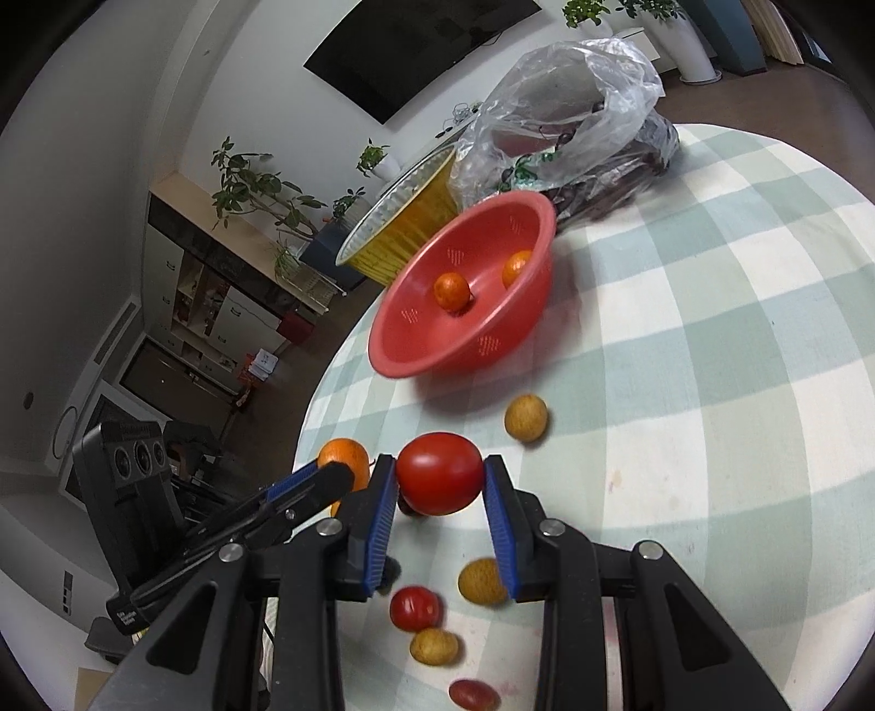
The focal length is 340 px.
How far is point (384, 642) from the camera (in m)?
0.180
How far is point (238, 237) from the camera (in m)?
2.539
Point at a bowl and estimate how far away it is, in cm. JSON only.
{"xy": [414, 337], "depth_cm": 32.3}
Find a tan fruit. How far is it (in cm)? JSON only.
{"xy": [481, 586], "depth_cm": 14.1}
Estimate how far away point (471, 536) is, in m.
0.189
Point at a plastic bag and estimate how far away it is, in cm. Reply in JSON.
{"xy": [602, 119], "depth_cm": 15.7}
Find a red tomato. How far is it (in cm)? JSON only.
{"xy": [438, 470], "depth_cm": 10.9}
